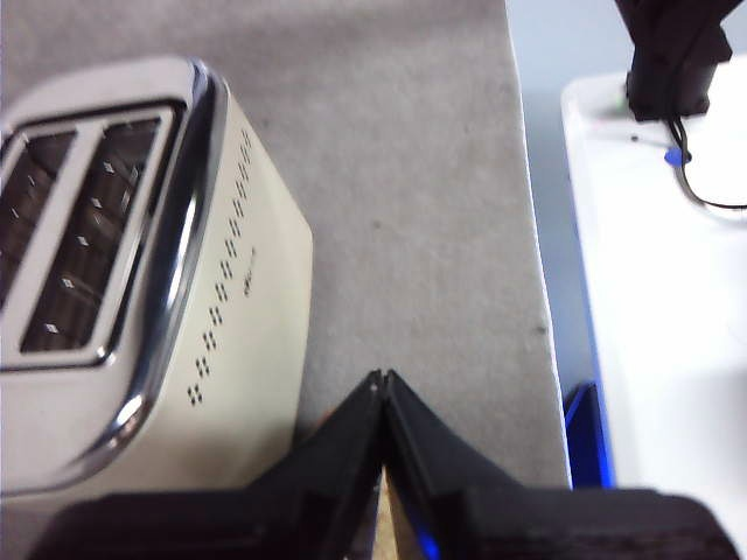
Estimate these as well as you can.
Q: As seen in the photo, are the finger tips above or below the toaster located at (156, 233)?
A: below
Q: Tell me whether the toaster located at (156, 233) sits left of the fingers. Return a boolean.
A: true
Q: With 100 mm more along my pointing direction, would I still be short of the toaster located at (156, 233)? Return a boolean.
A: true
